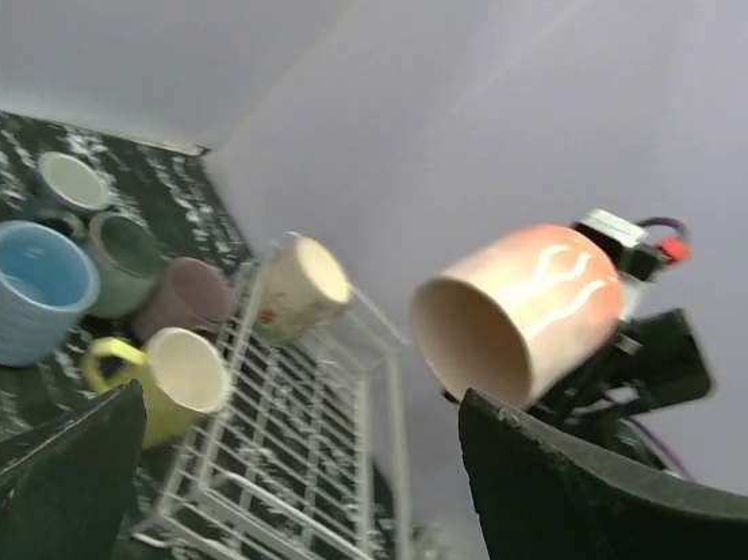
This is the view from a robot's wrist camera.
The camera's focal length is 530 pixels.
Input: For someone opposite the camera, to bring the peach mug seen at x=526, y=307 closer to the blue mug seen at x=12, y=303, should I say move it to your left or right?
A. left B. right
Output: B. right
Input: Would a robot be mistaken if it reported that the blue mug seen at x=12, y=303 appears left of the yellow-green mug seen at x=184, y=378 in the camera image?
A. yes B. no
Output: B. no
Input: After spinning the image a half circle, would the peach mug seen at x=526, y=307 lie left or right of centre?
A. right B. left
Output: B. left
Input: If a depth image from this camera shows near things brighter, would the peach mug seen at x=526, y=307 appear brighter than the blue mug seen at x=12, y=303?
A. yes B. no
Output: A. yes
